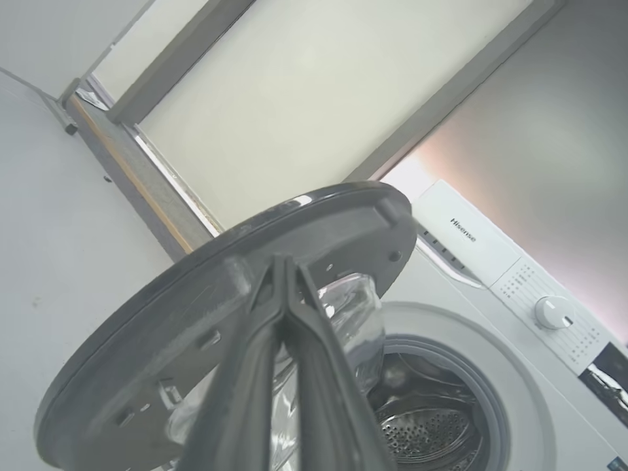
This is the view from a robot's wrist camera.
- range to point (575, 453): 51.2 cm
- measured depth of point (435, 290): 57.6 cm
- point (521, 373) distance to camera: 54.1 cm
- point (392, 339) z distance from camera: 59.1 cm
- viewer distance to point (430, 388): 59.1 cm
